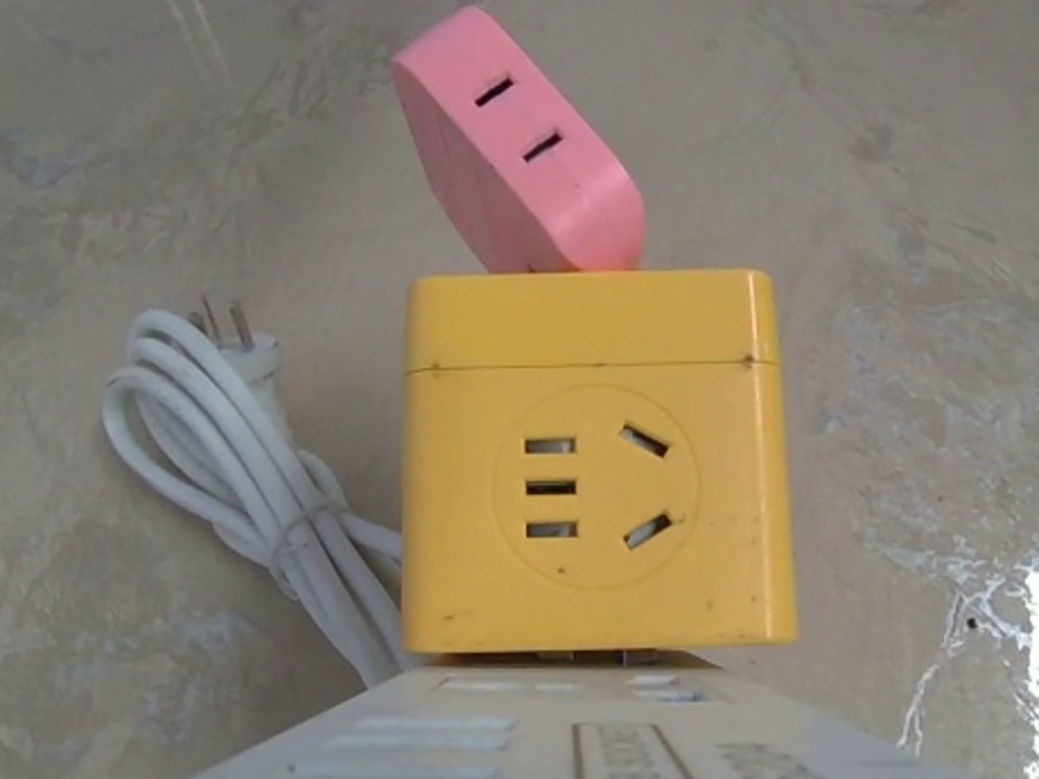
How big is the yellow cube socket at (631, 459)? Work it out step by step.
True span ~ 5.7 cm
Opposite edges: (406, 465), (785, 456)
Apparent span = sqrt((785 - 406)**2 + (465 - 456)**2) = 379 px
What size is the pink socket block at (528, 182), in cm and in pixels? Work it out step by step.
True span ~ 4.8 cm
Opposite edges: (423, 37), (592, 269)
Apparent span = sqrt((592 - 423)**2 + (269 - 37)**2) = 287 px
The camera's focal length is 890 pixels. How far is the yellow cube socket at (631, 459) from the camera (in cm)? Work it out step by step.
Distance from the camera = focal length * true span / apparent span = 890 * 5.7 / 379 = 13.4 cm
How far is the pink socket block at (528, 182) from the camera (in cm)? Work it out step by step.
Distance from the camera = focal length * true span / apparent span = 890 * 4.8 / 287 = 14.9 cm
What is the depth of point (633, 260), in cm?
14.5
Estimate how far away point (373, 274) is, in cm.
33.9
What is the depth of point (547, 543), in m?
0.129
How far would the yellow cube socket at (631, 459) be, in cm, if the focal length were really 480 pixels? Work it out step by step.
Distance from the camera = focal length * true span / apparent span = 480 * 5.7 / 379 = 7.2 cm
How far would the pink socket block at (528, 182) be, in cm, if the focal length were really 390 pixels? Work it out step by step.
Distance from the camera = focal length * true span / apparent span = 390 * 4.8 / 287 = 6.5 cm
